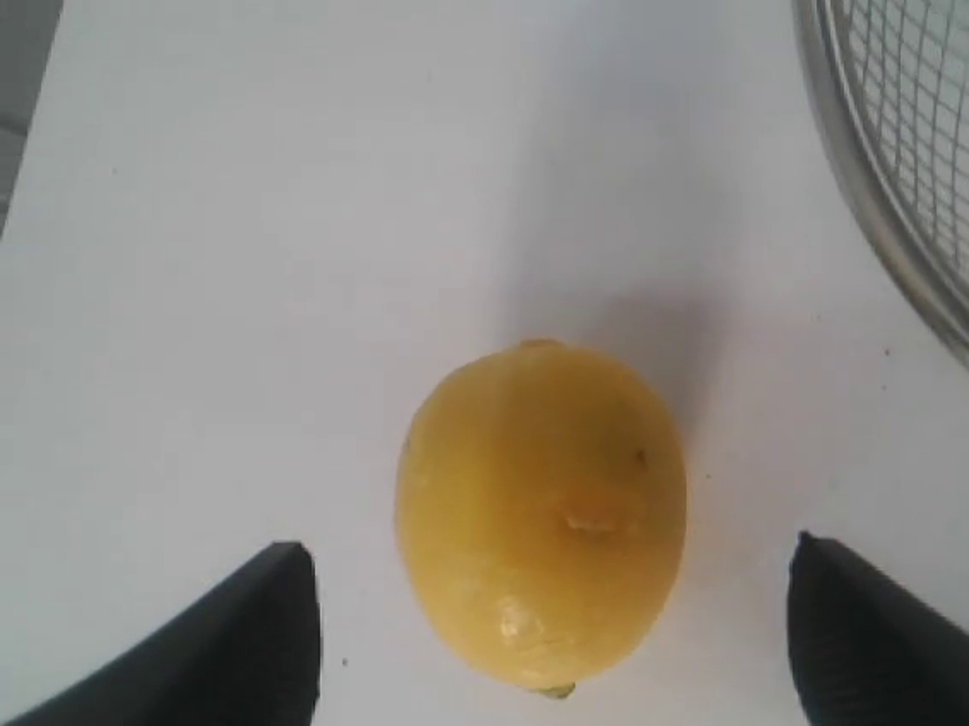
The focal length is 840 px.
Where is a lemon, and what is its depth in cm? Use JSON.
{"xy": [543, 511], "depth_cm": 14.9}
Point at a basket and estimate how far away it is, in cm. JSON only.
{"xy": [916, 283], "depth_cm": 12.4}
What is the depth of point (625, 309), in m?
0.209
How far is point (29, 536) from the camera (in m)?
0.271
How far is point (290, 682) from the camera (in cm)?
10.5
